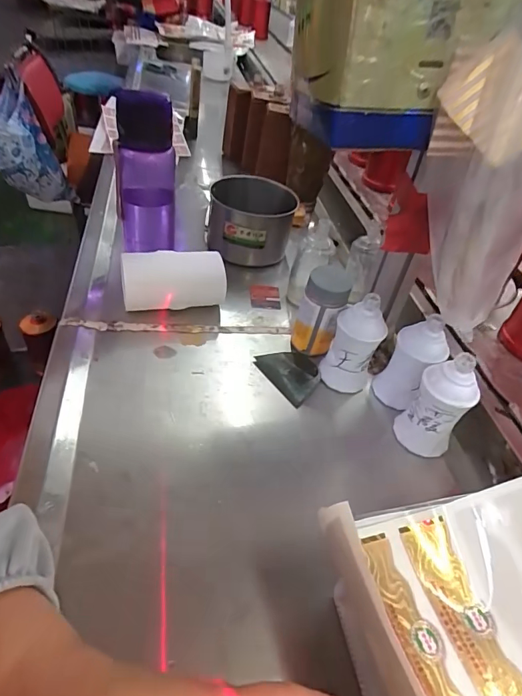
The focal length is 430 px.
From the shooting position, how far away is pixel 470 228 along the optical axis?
14.17 inches

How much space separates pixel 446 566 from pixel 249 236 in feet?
1.607

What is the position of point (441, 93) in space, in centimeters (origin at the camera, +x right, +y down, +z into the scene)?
(13.7, -19.3, 33.0)

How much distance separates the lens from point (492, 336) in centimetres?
59.4

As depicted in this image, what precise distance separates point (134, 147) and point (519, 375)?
1.794 ft

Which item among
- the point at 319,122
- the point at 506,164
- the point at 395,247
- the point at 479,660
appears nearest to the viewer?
the point at 479,660

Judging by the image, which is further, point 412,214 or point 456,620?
point 412,214

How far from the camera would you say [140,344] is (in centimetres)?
52.6

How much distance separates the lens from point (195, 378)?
1.645 ft

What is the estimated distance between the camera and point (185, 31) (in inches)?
75.88

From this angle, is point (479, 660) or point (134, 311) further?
point (134, 311)

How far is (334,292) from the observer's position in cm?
49.0

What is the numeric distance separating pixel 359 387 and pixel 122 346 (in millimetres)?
290

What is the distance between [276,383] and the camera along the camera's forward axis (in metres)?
0.512

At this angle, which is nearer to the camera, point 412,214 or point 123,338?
point 412,214

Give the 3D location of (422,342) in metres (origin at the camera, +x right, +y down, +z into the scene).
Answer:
(0.171, -0.006, 0.457)

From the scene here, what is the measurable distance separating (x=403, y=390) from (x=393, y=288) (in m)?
0.128

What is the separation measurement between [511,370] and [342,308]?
0.241 m

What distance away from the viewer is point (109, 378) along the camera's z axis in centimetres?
48.1

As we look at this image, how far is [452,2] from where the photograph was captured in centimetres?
29.0

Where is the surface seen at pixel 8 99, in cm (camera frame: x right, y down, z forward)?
(-64.8, -63.6, 111.1)

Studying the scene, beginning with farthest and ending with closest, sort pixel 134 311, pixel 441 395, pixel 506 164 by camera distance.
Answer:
pixel 134 311 > pixel 441 395 > pixel 506 164

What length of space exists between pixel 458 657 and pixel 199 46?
2.114 m
